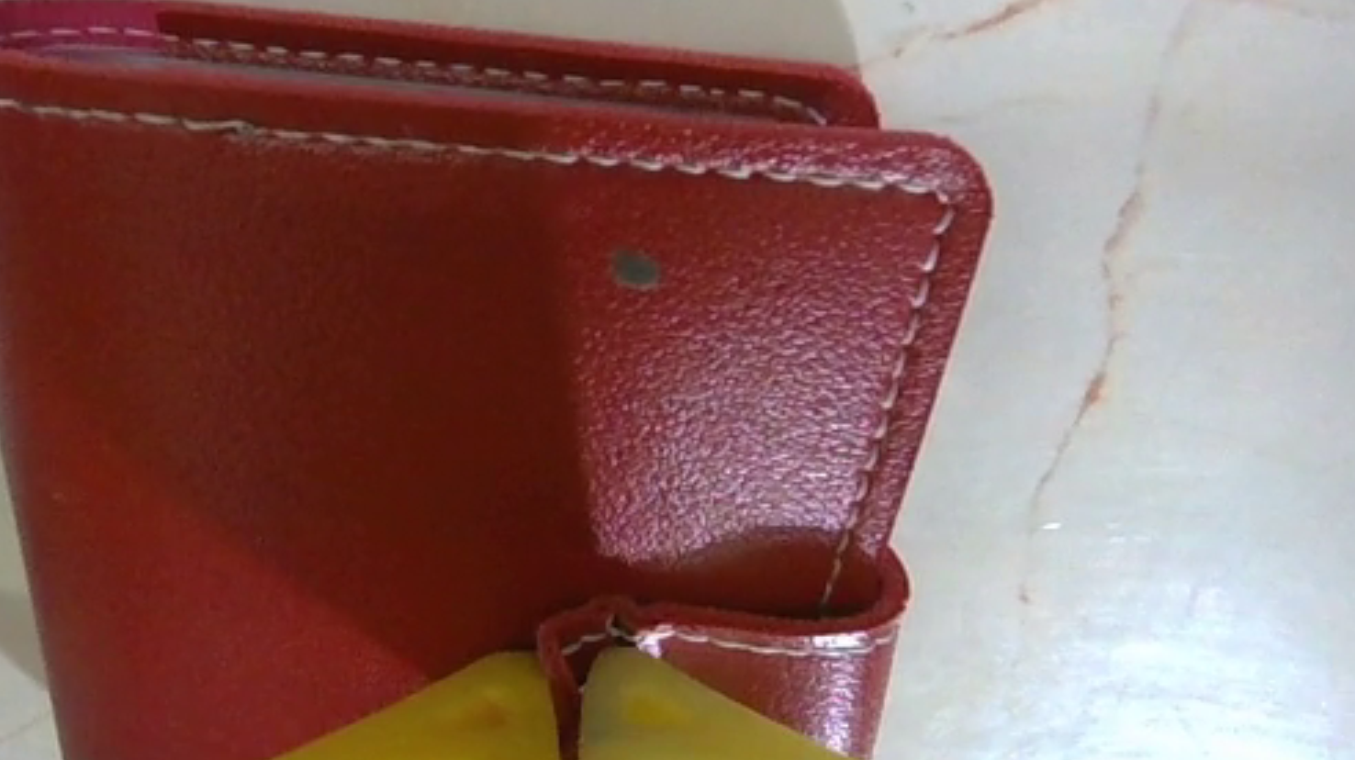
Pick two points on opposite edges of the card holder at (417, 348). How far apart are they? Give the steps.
Actual size ≈ 7.9 cm
Edge pixels: (0, 442), (966, 293)
Apparent size = √((966 - 0)² + (442 - 293)²) = 977 px
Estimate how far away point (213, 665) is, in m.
0.098
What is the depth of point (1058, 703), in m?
0.110
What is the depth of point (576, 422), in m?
0.082
